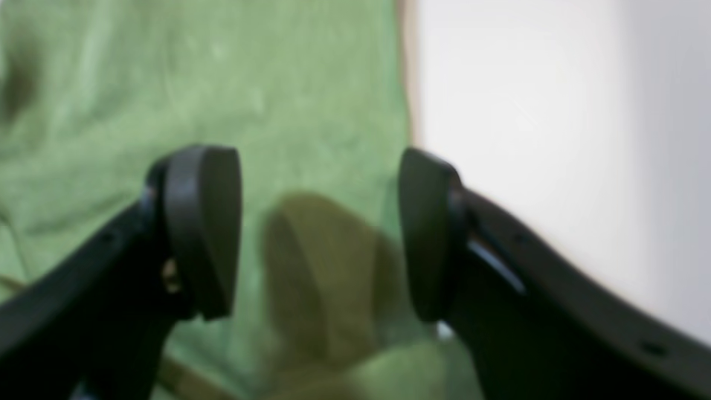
- point 630,132 depth estimate: 5.1 inches
- point 220,101 compared to point 108,244, nearer: point 108,244
- farthest of point 537,247 and point 317,53: point 317,53
- sensor-to-point 435,130 distance: 5.3 inches
- point 625,149 depth from viewpoint: 5.1 inches
